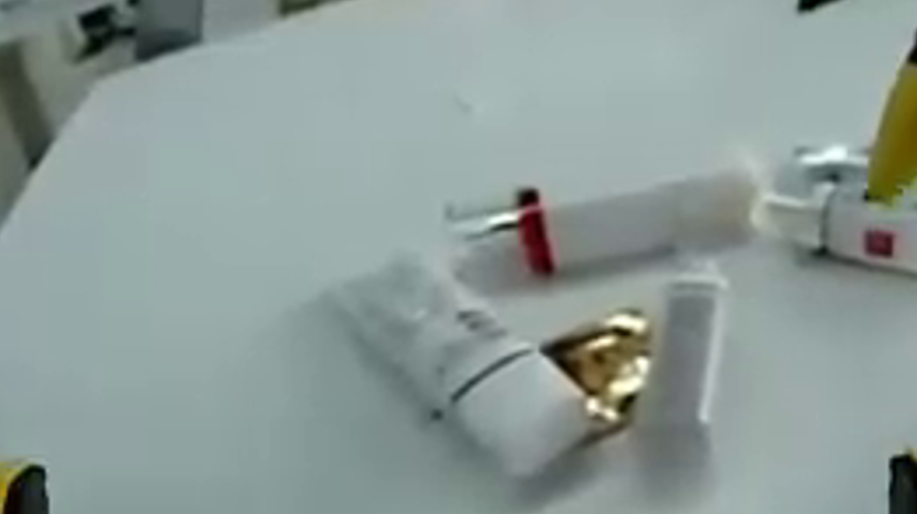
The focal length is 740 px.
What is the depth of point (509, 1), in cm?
91.2
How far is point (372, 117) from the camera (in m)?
0.640
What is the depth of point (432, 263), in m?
0.371
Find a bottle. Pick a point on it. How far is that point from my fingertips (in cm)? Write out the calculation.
Where the fingertips would meet: pixel (432, 441), depth ≈ 12.4 cm
Bottle: pixel (477, 375), depth ≈ 27.3 cm
Forward = object depth − fingertip depth = 27.3 − 12.4 = 14.9 cm
Right of the fingertips ≈ 1.4 cm
Down from the fingertips ≈ 3.3 cm
Distance = √(forward² + right² + down²) = √(14.9² + 1.4² + 3.3²) = 15.3 cm
